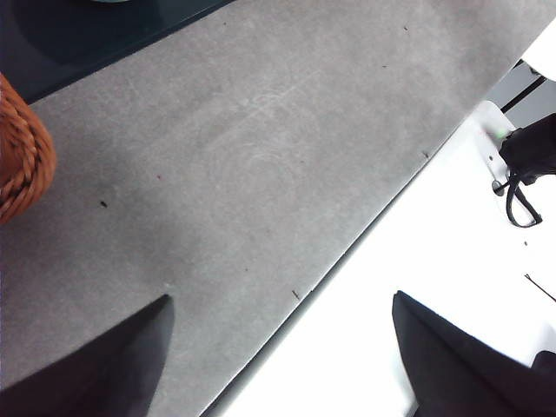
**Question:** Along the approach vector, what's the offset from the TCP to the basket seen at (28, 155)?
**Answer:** It's 0.098 m.

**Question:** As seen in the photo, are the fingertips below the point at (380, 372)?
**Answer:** No.

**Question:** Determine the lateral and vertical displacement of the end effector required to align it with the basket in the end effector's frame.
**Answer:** Roughly 0.134 m left and 0.025 m up.

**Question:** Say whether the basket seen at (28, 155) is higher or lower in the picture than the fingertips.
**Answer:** In the picture, the basket seen at (28, 155) appears higher than the fingertips.

